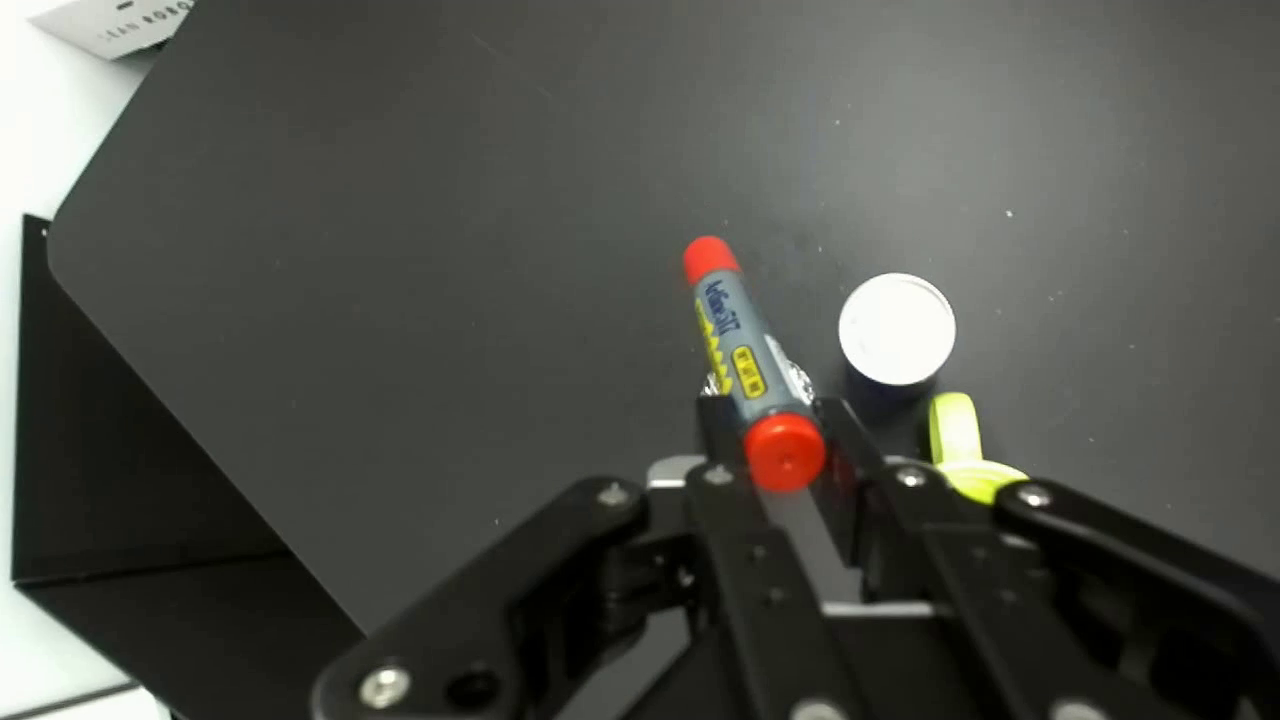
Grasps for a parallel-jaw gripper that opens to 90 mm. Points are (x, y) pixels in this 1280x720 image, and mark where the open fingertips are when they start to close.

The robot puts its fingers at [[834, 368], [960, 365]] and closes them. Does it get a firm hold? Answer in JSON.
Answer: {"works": true}

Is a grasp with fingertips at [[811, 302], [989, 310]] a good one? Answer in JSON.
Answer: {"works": true}

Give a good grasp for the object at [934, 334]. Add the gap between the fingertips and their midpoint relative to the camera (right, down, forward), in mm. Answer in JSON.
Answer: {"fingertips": [[823, 333], [970, 346]], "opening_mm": 72, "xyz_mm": [130, -12, 379]}

